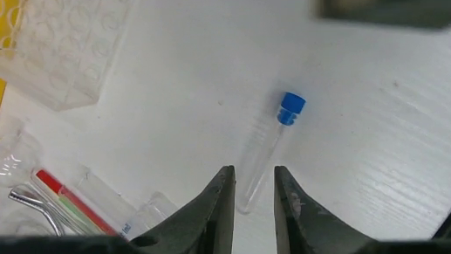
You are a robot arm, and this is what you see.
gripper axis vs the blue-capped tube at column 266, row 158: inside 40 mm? Nope
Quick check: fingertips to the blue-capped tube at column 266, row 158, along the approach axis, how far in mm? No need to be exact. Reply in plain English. It's 37 mm.
